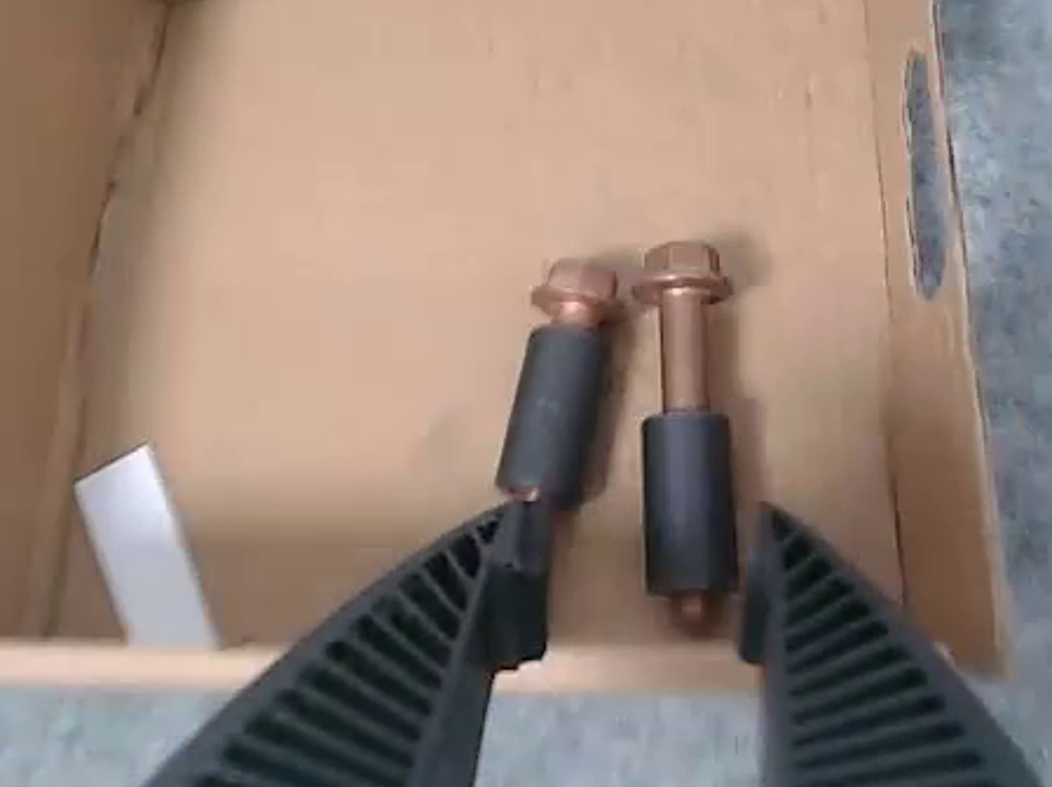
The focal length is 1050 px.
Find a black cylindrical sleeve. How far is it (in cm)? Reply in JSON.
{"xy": [687, 478], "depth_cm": 20.3}
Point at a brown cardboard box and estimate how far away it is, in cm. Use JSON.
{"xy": [33, 197], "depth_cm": 23.3}
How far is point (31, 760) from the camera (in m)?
0.221
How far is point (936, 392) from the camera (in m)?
0.174
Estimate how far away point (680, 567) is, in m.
0.199
